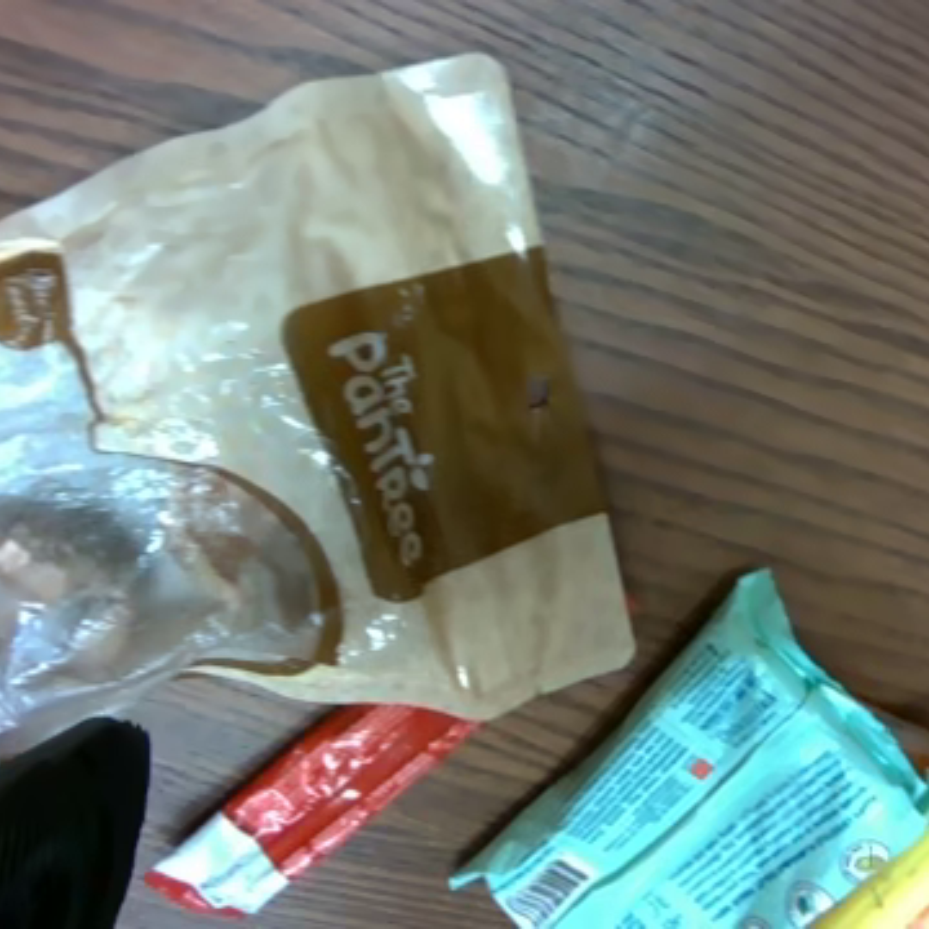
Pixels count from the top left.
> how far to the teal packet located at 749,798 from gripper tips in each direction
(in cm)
5.2 to the right; 9.9 down; 9.0 forward
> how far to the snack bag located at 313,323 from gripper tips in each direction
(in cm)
5.0 to the left; 2.5 up; 9.9 forward
